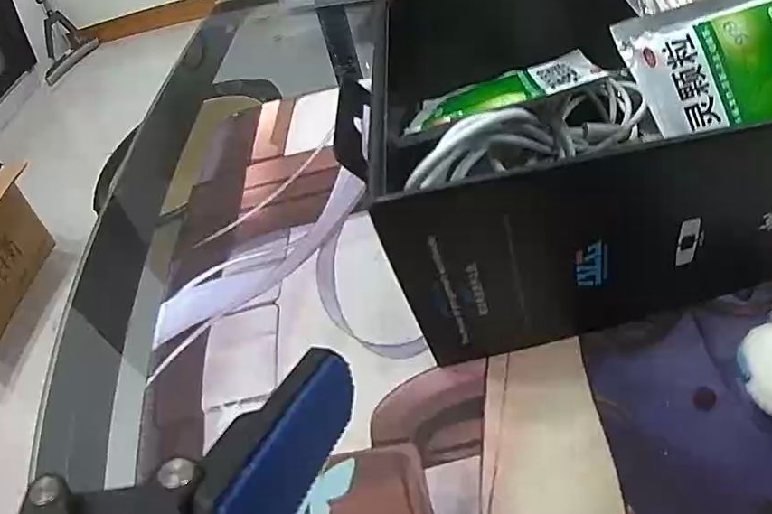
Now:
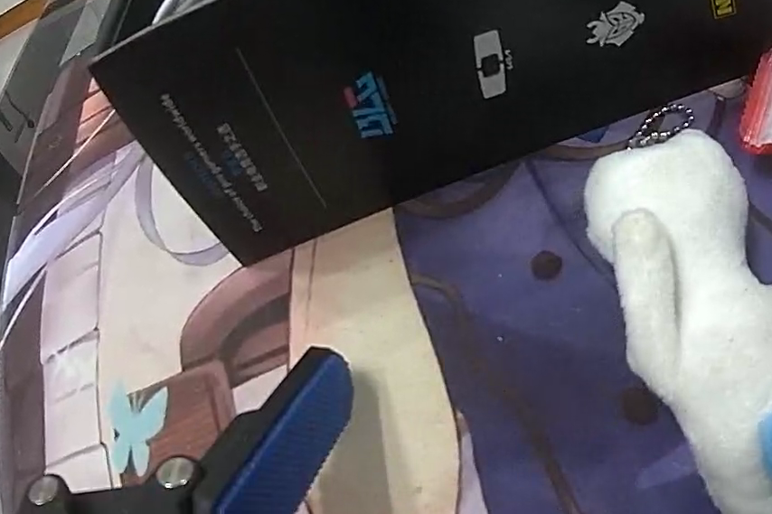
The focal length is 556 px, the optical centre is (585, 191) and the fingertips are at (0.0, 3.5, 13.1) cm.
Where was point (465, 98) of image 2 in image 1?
[660, 264]
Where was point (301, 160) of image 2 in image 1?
[524, 297]
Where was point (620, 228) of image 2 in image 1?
out of view
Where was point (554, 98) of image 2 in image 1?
[723, 266]
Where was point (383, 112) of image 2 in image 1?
[599, 269]
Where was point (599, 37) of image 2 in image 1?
[768, 225]
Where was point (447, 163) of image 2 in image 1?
[631, 310]
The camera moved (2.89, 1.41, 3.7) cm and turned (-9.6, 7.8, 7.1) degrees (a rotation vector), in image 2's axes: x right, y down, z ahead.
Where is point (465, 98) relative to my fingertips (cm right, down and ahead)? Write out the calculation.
In image 1: (660, 264)
Lens distortion: small
Corrected for the turn = (660, 264) rotated by (9.6, -7.8, -7.1) degrees = (586, 165)
Parallax in x = 586 - 465 = 121 px
Pixels from centre = 586 - 585 = 1 px
Depth = (focal length * move right - pixels from centre * move ahead) / parallax = (556 * 2.89 - 1 * 3.7) / 121 = (1606.84 - 3.7) / 121 = 1603.14 / 121 = 13.2 cm
Right of the camera = (x - centre x) * depth / focal length = (465 - 585) * 13.2 / 556 = -2.8 cm
Down from the camera = (y - centre y) * depth / focal length = (98 - 191) * 13.2 / 556 = -2.2 cm
From the fingertips = (right, down, depth) - fingertips = (-2.8, -2.2, 13.2) - (0.0, 3.5, 13.1) = (-2.8, -5.7, 0.1) cm
Between the fingers? no
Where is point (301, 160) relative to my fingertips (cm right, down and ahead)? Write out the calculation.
In image 1: (524, 297)
Lens distortion: too large to triangulate
Depth: about 11.4 cm
Right of the camera: about -6.4 cm
Down from the camera: about -0.7 cm
From the fingertips = (right, down, depth) - fingertips = (-6.4, -0.7, 11.4) - (0.0, 3.5, 13.1) = (-6.4, -4.2, -1.7) cm
Between the fingers? no
